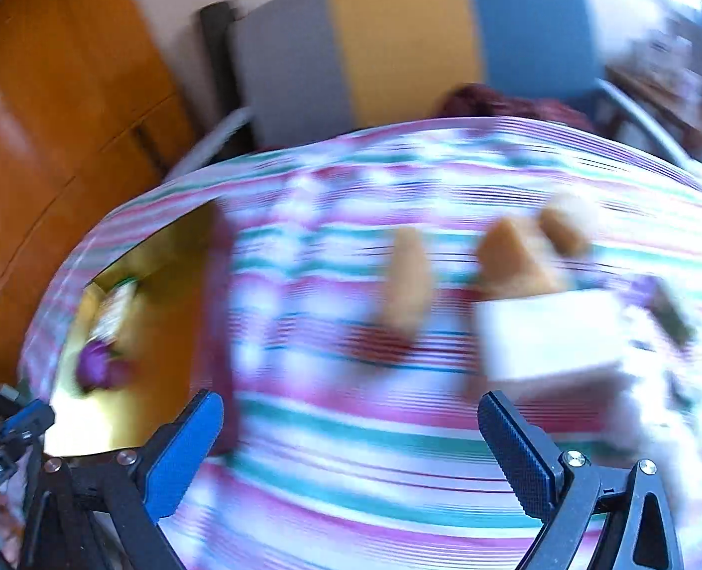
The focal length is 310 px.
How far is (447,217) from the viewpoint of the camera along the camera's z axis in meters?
0.28

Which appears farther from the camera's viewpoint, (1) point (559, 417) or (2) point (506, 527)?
(1) point (559, 417)

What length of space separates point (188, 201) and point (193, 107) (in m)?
1.12

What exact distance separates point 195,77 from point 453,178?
1398 mm

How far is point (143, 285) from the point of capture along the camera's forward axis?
1.196 feet

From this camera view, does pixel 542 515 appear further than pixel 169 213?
No

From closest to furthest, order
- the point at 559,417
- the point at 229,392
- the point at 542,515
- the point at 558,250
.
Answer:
the point at 542,515
the point at 559,417
the point at 229,392
the point at 558,250

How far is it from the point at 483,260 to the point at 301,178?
26.3cm

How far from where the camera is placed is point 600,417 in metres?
0.14

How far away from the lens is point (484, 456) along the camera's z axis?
0.507ft

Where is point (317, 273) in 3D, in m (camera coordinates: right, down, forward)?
(-0.030, -0.011, 0.274)

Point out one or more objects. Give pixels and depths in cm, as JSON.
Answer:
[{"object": "yellow box", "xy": [163, 342], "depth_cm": 28.3}, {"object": "white box", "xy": [549, 337], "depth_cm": 14.2}, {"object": "dark red cloth", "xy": [505, 102], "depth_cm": 46.0}]

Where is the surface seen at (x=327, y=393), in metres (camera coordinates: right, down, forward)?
(-0.017, 0.076, 0.205)

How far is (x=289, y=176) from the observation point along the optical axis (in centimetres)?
40.1

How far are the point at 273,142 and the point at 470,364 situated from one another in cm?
101.7

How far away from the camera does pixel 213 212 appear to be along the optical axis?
0.34 m

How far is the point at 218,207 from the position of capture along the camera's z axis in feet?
1.02

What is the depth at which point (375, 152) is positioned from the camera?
374 millimetres
